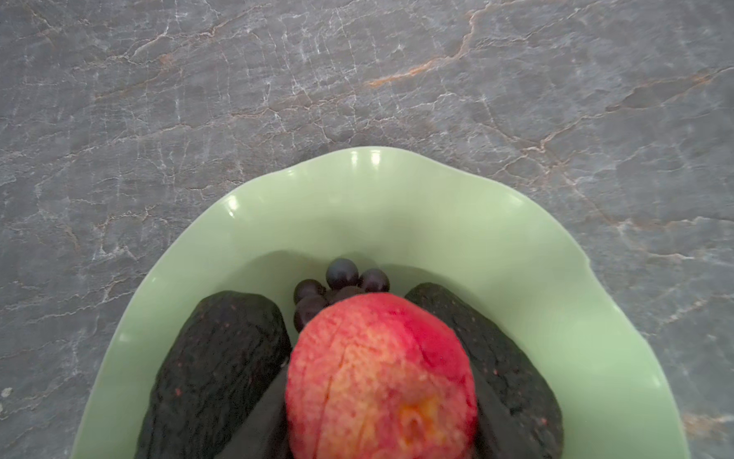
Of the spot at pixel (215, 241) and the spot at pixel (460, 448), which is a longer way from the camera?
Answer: spot at pixel (215, 241)
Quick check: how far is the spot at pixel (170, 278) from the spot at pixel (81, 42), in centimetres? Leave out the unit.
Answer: 30
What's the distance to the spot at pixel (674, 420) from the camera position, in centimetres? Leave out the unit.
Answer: 10
